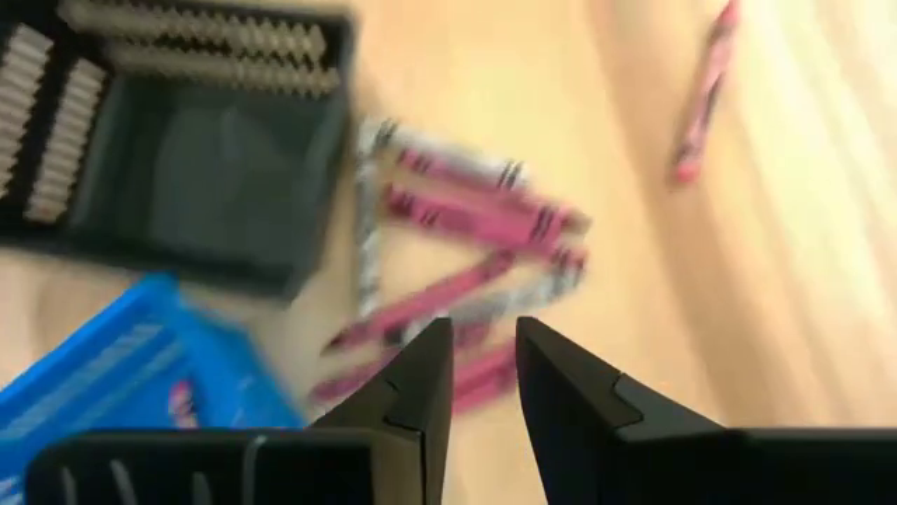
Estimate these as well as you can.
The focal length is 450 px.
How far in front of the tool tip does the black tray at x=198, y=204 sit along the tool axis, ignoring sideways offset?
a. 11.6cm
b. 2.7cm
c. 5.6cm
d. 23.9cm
a
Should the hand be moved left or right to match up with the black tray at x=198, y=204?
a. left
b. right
a
